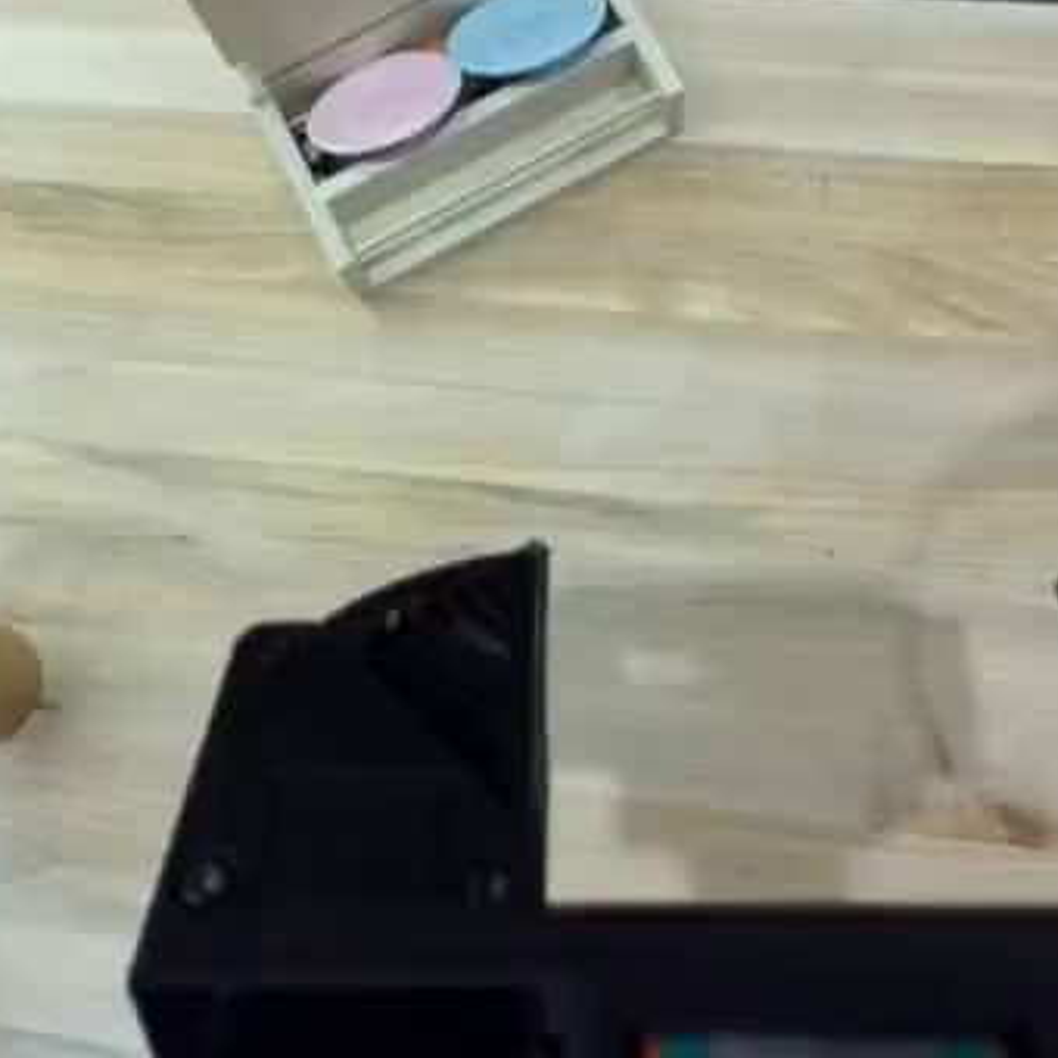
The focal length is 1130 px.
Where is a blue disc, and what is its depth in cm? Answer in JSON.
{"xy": [530, 29], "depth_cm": 55.8}
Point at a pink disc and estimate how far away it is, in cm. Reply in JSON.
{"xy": [390, 98], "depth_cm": 55.1}
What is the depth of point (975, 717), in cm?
50.7
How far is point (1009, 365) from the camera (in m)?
0.536
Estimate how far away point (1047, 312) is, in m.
0.538
